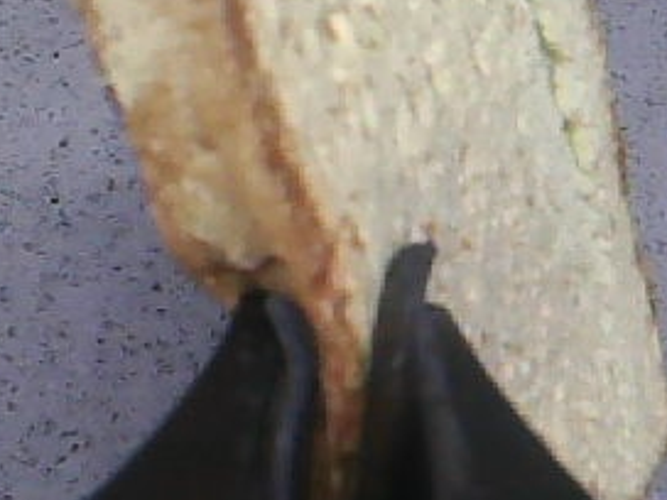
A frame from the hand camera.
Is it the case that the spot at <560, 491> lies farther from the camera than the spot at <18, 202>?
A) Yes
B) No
B
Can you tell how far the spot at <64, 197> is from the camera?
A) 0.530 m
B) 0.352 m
B
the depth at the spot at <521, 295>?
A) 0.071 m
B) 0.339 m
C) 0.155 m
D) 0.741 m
C
